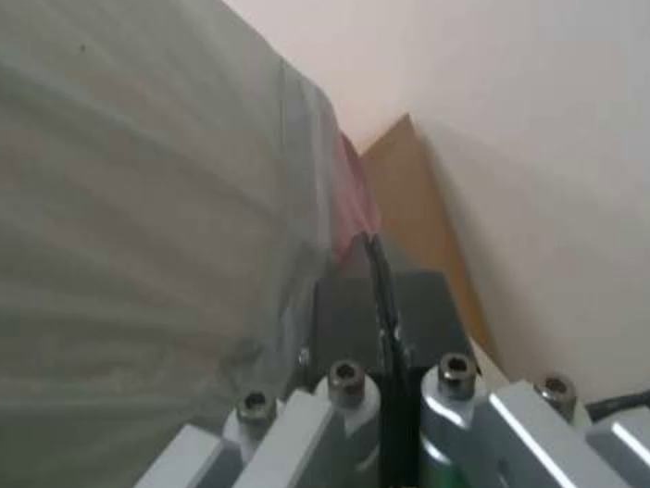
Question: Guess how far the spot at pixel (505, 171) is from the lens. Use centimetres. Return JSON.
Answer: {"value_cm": 56.8}

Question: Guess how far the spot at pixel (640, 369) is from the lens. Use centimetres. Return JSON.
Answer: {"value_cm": 57.2}

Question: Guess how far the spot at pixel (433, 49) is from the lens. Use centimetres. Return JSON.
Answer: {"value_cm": 56.2}

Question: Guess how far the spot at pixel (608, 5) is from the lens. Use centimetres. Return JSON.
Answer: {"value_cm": 47.8}

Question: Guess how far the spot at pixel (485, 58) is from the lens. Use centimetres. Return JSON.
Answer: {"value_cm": 54.1}

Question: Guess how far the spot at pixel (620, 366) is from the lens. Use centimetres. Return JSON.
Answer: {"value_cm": 58.1}

